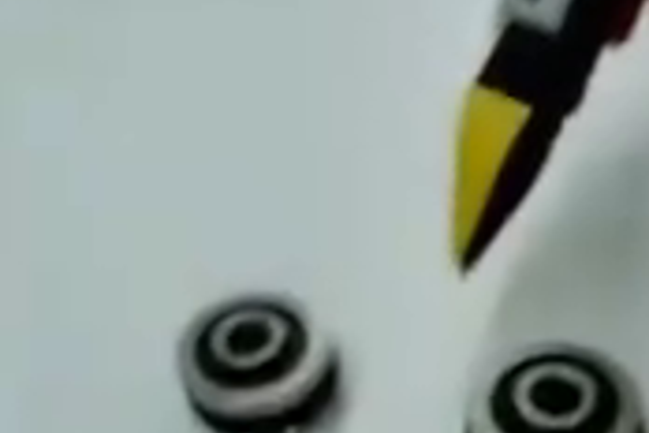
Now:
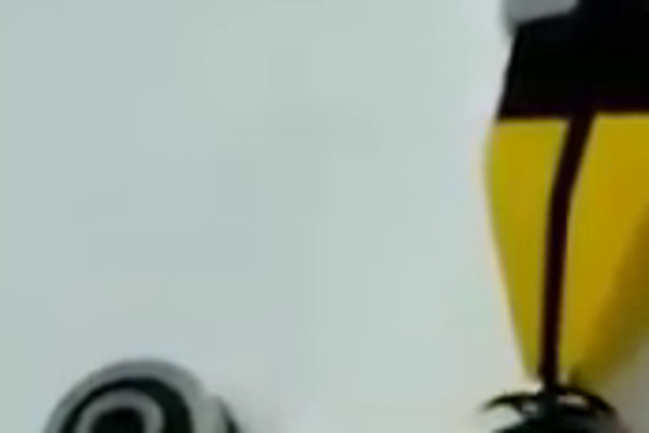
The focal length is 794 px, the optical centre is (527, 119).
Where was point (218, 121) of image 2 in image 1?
[293, 126]
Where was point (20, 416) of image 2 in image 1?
[137, 337]
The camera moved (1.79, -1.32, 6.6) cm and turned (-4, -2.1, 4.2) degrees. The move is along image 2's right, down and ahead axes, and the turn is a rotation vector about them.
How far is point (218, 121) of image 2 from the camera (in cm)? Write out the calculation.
In image 1: (293, 126)
Lens distortion: too large to triangulate
Depth by eye ~ 24.1 cm
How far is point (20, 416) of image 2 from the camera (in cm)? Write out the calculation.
In image 1: (137, 337)
Lens distortion: too large to triangulate
Depth by eye ~ 15.2 cm
